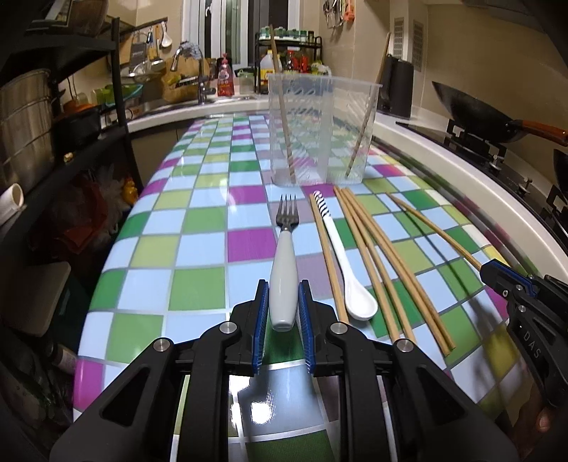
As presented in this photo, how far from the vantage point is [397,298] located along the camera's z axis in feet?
0.51

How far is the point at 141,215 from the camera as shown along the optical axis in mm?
234

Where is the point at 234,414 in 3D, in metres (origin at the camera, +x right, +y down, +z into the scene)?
(-0.029, 0.109, 0.093)

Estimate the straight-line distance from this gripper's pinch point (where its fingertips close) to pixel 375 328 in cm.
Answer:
7.8

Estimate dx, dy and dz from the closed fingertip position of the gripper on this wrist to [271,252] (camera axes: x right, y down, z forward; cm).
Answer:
(-1.2, -1.5, 7.1)

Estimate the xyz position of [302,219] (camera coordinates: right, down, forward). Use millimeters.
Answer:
(20, -13, 242)

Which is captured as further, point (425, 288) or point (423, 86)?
point (423, 86)

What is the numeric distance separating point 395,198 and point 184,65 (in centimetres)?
117.9

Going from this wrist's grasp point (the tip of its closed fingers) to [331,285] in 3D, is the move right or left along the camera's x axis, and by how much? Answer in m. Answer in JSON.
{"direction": "right", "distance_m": 0.039}

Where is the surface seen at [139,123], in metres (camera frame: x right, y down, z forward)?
(-0.584, -0.434, 0.657)

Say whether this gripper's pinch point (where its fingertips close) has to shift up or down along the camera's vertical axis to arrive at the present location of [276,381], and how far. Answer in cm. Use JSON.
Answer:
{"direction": "down", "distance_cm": 5.9}

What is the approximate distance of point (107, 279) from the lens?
15.8cm

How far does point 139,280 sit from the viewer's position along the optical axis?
16.2cm

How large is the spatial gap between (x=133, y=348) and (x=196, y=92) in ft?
4.34

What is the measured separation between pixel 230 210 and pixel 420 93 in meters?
1.17

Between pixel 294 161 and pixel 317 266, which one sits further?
pixel 294 161

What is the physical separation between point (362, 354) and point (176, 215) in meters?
0.24

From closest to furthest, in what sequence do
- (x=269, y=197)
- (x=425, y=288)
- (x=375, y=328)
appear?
1. (x=375, y=328)
2. (x=425, y=288)
3. (x=269, y=197)

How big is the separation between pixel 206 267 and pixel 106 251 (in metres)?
0.69

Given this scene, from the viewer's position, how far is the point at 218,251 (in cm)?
20.0

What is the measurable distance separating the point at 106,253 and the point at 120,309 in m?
0.66

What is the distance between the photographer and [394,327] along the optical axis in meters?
0.14

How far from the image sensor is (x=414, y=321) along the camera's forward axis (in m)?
0.14

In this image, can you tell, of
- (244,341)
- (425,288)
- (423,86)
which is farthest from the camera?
(423,86)

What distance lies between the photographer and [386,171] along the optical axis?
351mm

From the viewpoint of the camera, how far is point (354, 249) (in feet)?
0.67

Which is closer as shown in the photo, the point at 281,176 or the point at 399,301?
the point at 399,301
